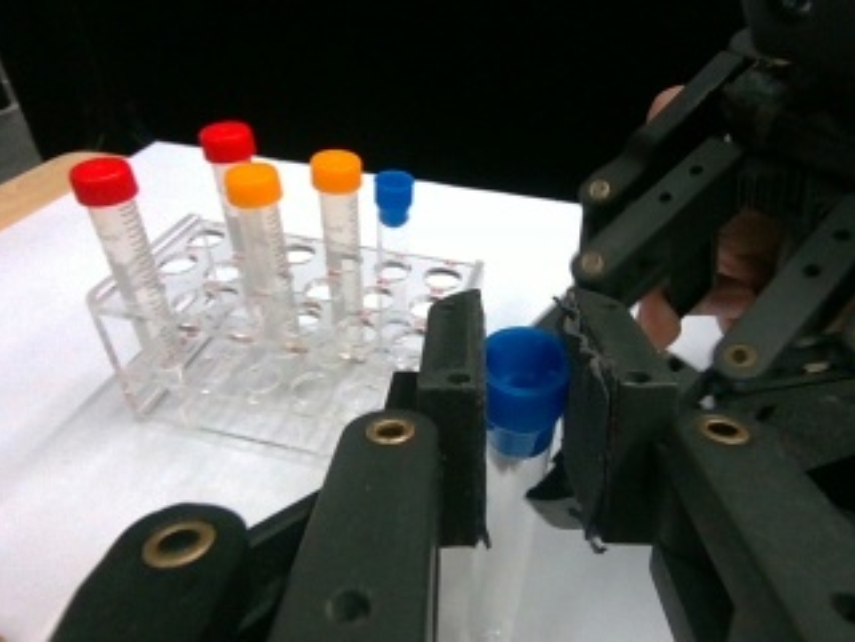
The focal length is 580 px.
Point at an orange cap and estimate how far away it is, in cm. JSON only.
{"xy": [252, 183], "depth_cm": 22.4}
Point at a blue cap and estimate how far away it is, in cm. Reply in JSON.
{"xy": [527, 367], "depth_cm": 9.2}
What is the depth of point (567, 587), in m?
0.227
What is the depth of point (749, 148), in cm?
13.8
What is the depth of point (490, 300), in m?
0.375
